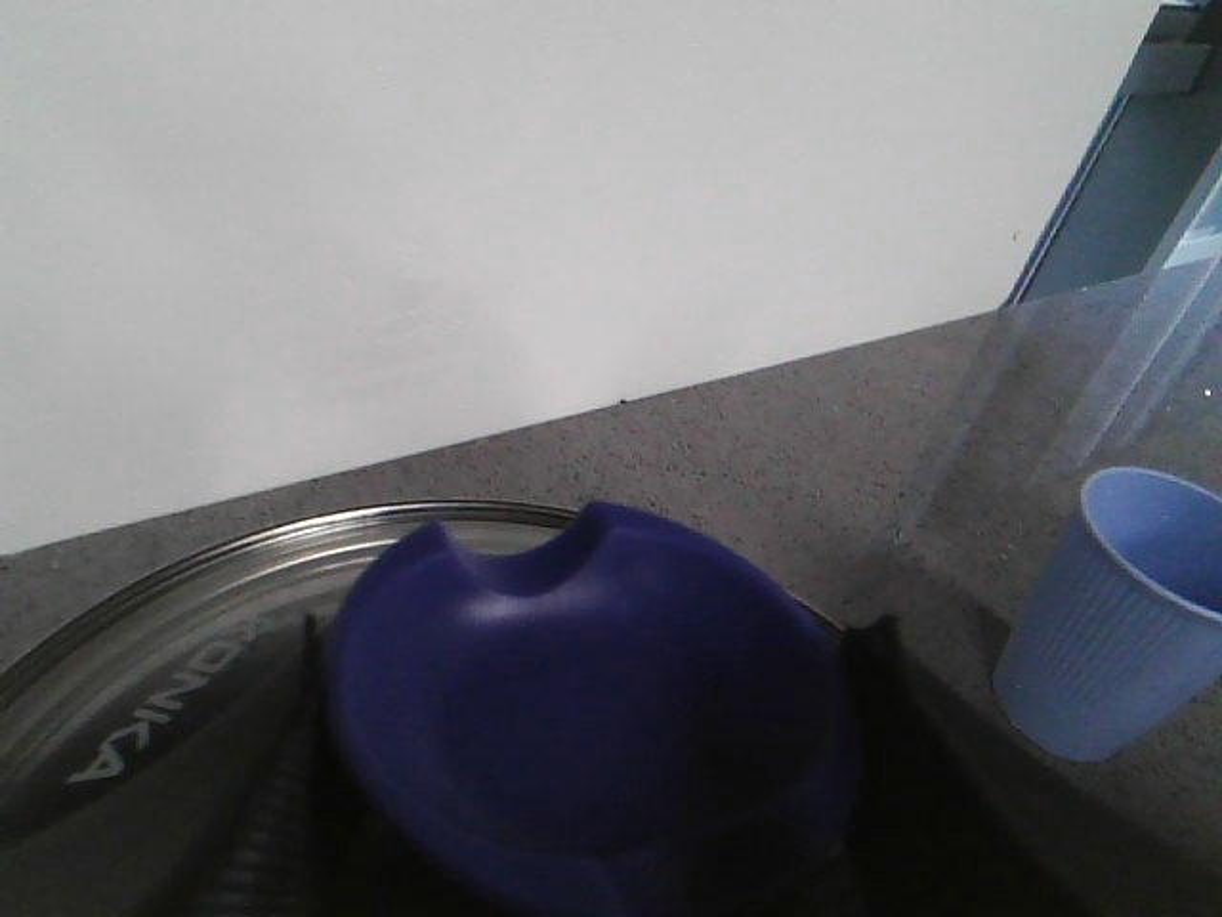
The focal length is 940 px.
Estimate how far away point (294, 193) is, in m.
0.331
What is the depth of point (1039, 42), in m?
0.521
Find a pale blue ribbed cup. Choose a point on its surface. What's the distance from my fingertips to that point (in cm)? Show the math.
Where the fingertips would meet: pixel (608, 688), depth ≈ 11.6 cm
Pale blue ribbed cup: pixel (1114, 644), depth ≈ 34.4 cm
Forward = object depth − fingertip depth = 34.4 − 11.6 = 22.8 cm
Right of the fingertips ≈ 18.2 cm
Down from the fingertips ≈ 4.8 cm
Straight-line distance = √(forward² + right² + down²) = √(22.8² + 18.2² + 4.8²) = 29.6 cm
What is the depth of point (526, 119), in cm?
36.7
